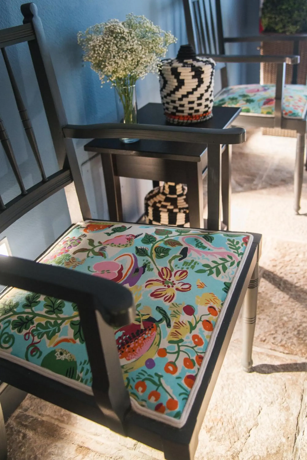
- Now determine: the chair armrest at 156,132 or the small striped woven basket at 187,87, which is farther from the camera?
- the small striped woven basket
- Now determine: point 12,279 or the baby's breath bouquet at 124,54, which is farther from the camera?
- the baby's breath bouquet at 124,54
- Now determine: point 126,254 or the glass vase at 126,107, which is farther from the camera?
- the glass vase at 126,107
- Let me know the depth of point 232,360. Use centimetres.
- 184.2 centimetres
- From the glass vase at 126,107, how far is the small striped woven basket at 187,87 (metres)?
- 0.186 metres
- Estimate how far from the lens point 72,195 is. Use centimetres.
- 169.1 centimetres
